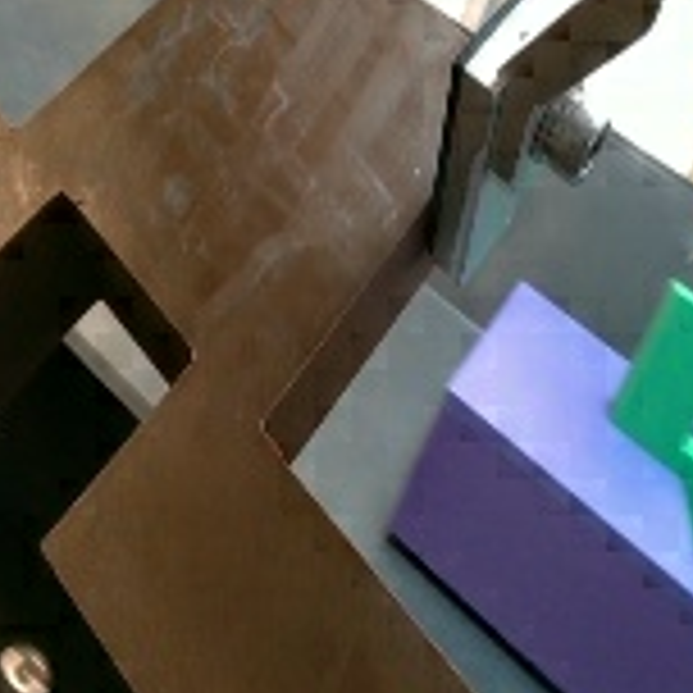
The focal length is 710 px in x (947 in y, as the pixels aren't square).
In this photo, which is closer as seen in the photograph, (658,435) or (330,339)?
(330,339)

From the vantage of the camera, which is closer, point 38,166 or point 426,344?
point 38,166

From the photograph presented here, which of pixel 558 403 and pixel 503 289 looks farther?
pixel 503 289

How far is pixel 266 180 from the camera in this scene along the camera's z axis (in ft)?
0.379

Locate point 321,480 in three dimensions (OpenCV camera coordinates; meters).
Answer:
(-0.010, 0.040, 0.291)

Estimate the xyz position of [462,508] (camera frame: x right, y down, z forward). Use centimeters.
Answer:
(4.2, 4.4, 27.0)

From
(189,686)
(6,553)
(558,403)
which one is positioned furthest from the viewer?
(558,403)

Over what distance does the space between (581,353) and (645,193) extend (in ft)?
0.578

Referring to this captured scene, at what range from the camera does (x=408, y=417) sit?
0.377 meters

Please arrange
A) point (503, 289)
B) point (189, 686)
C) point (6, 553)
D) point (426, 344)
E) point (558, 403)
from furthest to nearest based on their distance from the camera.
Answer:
point (503, 289) > point (426, 344) > point (558, 403) > point (6, 553) > point (189, 686)

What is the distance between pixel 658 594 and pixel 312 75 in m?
0.195

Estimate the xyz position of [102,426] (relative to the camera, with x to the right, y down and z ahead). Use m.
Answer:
(-0.058, 0.014, 0.168)

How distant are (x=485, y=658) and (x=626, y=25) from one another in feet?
0.687

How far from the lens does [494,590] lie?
27.0cm

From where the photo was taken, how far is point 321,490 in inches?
11.27

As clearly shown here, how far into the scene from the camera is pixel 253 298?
10.9cm

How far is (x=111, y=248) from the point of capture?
0.361 feet

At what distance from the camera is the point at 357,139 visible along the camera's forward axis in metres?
0.119

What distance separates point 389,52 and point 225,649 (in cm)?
8.0

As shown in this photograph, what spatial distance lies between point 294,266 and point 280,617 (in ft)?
0.129

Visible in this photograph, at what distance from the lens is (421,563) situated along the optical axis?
287 mm

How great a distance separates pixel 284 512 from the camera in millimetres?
99

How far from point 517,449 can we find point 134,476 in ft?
0.607
